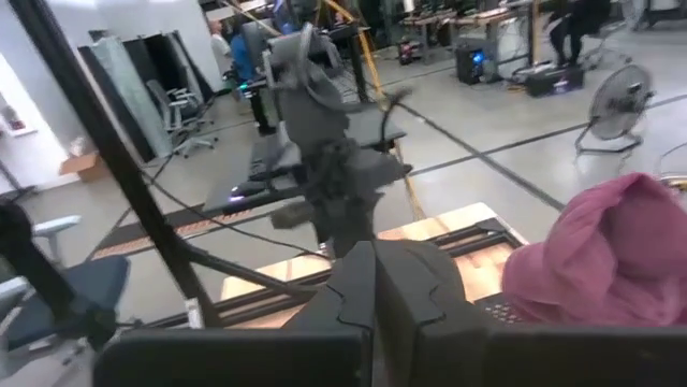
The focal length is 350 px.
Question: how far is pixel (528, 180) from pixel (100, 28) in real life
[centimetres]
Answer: 609.7 cm

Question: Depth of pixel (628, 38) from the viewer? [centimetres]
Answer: 503.0 cm

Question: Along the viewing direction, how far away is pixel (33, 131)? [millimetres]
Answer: 4633 mm

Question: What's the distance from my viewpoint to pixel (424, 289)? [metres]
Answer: 0.072 m

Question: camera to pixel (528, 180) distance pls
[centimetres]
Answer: 258.8 cm

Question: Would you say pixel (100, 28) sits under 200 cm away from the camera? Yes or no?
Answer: no

